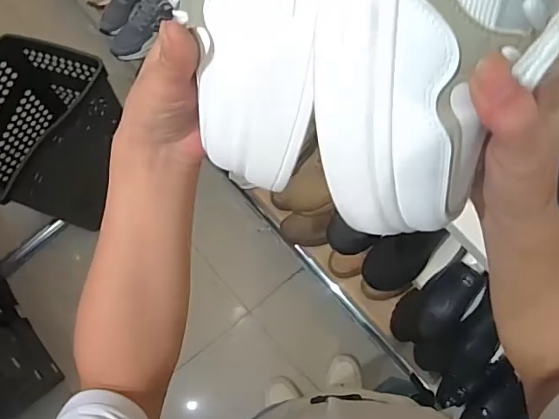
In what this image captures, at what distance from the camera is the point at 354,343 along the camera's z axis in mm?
1416

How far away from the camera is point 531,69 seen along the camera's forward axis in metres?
0.16

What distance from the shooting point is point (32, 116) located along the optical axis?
1439 mm

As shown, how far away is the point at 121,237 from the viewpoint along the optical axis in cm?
33.9

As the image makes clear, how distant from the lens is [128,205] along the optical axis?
13.02 inches

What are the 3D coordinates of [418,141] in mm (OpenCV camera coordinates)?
(53, -25, 197)

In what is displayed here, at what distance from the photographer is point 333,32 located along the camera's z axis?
0.636ft

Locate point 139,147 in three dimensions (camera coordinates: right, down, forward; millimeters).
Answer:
(-84, -37, 312)

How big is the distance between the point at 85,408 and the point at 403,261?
0.77 m

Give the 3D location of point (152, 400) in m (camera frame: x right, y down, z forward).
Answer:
(-0.093, 0.149, 0.384)

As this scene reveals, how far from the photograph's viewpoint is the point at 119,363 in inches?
14.31

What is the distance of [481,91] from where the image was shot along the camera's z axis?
178 millimetres

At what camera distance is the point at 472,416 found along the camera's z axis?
109.2 cm
